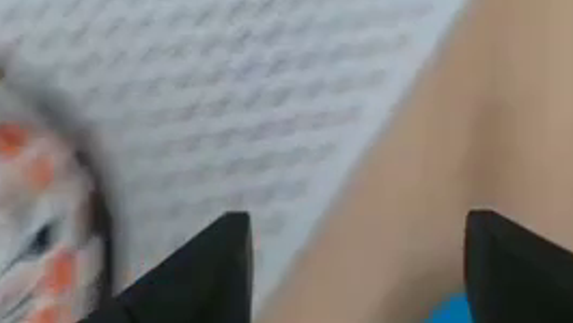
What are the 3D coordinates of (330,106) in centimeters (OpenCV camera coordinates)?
(1.6, -2.0, 25.3)

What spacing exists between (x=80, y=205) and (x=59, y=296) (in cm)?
2.5

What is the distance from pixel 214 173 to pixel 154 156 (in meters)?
0.022

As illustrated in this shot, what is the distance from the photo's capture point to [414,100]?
1.296 ft

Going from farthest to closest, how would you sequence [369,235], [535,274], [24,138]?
[369,235]
[24,138]
[535,274]

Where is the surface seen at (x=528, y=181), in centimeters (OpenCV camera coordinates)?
(14.0, 1.1, 39.9)

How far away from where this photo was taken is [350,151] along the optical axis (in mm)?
253

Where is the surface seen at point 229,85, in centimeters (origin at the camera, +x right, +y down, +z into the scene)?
(-2.0, -2.8, 25.1)

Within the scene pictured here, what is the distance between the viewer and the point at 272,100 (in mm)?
252

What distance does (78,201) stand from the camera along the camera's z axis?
0.193m

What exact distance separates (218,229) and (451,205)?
0.315 m

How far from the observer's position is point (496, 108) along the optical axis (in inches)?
15.71

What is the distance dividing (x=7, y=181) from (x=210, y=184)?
2.80 inches

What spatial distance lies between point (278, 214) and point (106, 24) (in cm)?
9.1

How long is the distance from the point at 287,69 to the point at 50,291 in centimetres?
11.1

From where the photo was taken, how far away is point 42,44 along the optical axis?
246 mm

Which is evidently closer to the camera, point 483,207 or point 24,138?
point 24,138

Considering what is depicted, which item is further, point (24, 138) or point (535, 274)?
point (24, 138)

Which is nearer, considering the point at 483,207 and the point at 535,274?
the point at 535,274

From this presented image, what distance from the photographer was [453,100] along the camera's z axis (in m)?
0.397

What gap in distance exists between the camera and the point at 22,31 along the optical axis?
24.5cm

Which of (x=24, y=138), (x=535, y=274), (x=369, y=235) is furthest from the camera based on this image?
(x=369, y=235)

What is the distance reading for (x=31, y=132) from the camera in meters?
0.194
